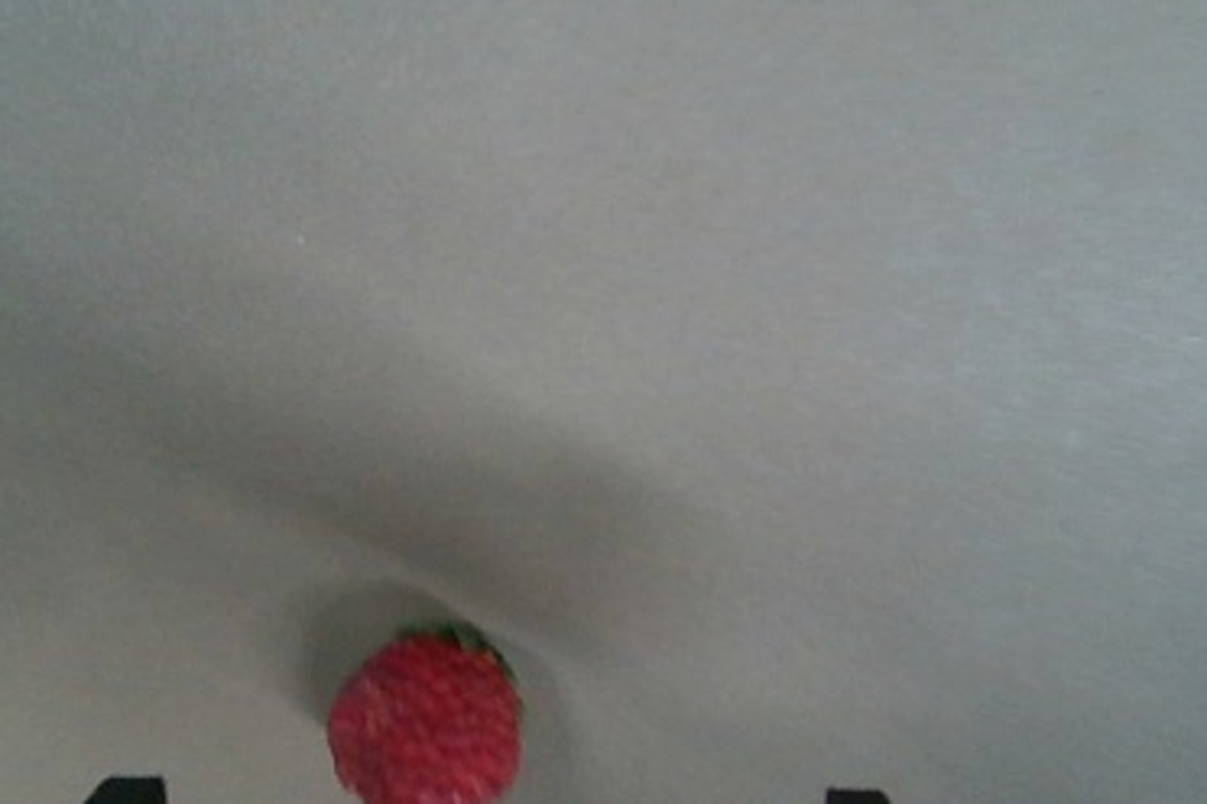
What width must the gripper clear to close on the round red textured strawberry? Around 1.2 inches
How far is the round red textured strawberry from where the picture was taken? Around 7.5 inches
